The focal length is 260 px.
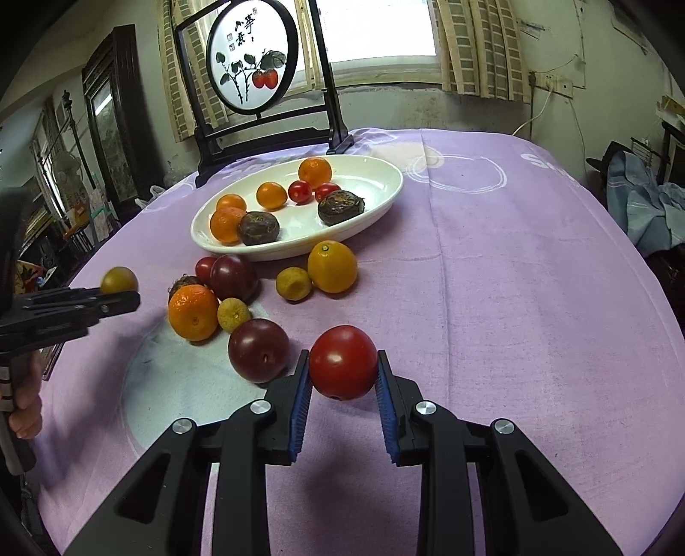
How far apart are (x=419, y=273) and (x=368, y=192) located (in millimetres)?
150

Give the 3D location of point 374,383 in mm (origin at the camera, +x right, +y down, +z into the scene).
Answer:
(14, 40, 111)

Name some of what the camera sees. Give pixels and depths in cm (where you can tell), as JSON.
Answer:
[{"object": "red tomato", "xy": [343, 362], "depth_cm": 10.0}, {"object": "yellow orange", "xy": [332, 266], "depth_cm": 18.1}, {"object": "black-framed round painted screen", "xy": [253, 64]}]

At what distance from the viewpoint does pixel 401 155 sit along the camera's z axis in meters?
0.39

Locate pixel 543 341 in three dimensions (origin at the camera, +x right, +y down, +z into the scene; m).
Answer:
(0.132, 0.033, 0.135)

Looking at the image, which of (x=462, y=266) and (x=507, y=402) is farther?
(x=462, y=266)

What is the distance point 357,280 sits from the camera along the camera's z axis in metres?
0.21

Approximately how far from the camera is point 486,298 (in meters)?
0.17

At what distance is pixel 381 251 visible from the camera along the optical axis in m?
0.23

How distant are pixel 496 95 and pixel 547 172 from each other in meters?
0.59

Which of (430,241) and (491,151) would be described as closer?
(430,241)

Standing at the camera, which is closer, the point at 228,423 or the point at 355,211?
the point at 228,423

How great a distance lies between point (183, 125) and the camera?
0.87m

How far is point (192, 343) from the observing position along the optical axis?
0.19 m

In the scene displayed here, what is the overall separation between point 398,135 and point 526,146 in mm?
284

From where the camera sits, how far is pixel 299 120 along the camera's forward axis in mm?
1008

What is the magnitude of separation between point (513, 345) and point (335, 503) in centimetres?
13.8

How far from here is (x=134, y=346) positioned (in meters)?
0.19
